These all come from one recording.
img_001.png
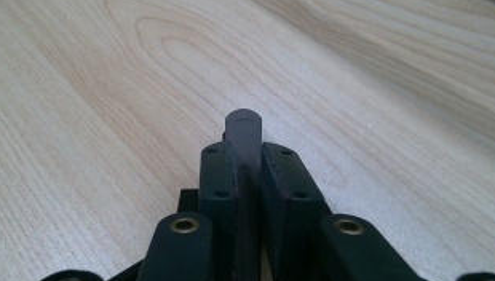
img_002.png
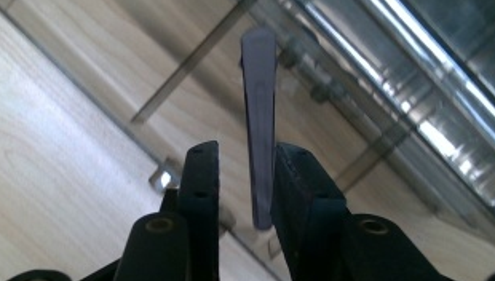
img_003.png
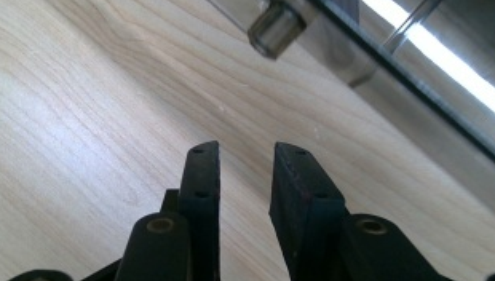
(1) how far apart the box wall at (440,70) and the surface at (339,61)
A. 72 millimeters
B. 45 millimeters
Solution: B
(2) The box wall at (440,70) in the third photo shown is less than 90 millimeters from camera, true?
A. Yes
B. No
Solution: B
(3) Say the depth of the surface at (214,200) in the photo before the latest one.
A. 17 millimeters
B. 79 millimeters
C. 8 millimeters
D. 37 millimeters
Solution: B
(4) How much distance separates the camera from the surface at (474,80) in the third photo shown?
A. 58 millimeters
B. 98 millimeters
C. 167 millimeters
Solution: C
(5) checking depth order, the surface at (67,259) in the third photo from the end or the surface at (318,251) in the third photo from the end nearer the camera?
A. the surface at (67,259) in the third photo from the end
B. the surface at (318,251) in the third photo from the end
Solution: B
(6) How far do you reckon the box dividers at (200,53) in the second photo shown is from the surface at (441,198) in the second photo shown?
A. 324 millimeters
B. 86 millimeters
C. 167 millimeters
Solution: C
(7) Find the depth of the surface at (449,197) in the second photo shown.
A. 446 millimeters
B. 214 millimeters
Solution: B
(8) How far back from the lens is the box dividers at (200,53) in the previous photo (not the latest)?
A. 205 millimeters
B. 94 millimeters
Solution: A
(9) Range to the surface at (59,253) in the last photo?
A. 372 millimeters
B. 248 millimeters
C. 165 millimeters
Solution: C
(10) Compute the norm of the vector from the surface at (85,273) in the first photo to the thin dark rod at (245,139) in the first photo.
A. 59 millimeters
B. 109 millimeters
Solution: A
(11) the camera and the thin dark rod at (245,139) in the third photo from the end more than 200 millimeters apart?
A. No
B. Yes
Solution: A
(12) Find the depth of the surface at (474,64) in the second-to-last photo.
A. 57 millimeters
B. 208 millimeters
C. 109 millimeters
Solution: B
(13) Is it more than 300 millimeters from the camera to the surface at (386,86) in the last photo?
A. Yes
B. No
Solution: B
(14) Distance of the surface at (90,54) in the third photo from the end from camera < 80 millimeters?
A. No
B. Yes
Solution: A
